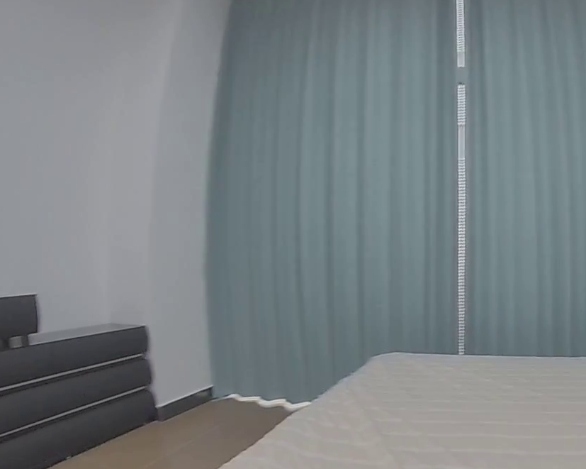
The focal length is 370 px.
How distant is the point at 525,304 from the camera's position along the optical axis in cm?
159.0

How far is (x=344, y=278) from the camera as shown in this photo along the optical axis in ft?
6.818

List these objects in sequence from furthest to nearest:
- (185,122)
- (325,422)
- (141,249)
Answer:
(185,122), (141,249), (325,422)

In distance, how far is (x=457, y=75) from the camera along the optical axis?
6.219ft

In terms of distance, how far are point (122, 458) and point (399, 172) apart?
197.9 cm

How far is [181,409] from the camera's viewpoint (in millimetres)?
2182

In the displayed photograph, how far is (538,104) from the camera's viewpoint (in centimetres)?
166.6

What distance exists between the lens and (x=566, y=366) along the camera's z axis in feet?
3.448

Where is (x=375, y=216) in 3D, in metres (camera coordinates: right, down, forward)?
(0.440, -0.107, 2.027)

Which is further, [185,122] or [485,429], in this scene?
[185,122]

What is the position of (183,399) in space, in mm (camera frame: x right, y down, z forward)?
(-725, 964, 2226)

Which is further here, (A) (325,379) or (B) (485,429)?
(A) (325,379)

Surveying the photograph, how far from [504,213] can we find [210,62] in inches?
85.41

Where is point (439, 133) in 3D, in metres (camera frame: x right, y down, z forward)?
(0.753, -0.576, 1.906)

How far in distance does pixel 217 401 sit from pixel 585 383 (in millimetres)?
2199

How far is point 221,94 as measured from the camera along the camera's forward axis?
8.728ft

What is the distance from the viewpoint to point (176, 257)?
233.6 centimetres

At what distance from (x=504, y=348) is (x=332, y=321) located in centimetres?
97.5

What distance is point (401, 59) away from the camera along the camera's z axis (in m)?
2.066

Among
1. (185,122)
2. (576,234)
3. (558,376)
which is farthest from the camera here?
(185,122)

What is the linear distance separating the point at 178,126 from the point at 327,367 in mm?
1707

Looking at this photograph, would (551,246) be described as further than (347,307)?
No

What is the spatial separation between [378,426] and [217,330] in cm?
185.6
